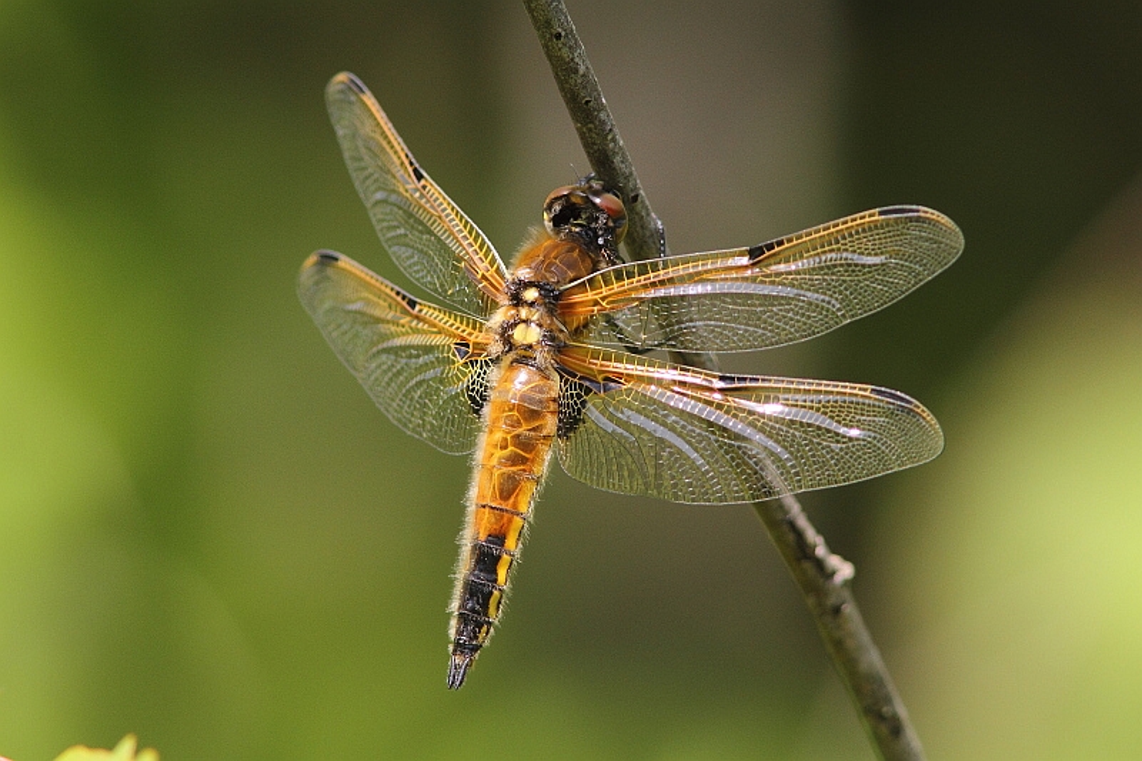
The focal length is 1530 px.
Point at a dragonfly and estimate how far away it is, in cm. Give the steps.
Location: (595, 353)
Opposite edges: (310, 313), (927, 410)
Size in the image = √((927 - 310)² + (410 - 313)²) = 625 px
Real size ≈ 5.4 cm
Distance = focal length × real size / size in the image = 1530 × 5.4 / 625 = 13.2 cm
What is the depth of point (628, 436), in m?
0.133
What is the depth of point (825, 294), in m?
0.130
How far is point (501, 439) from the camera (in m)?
0.131
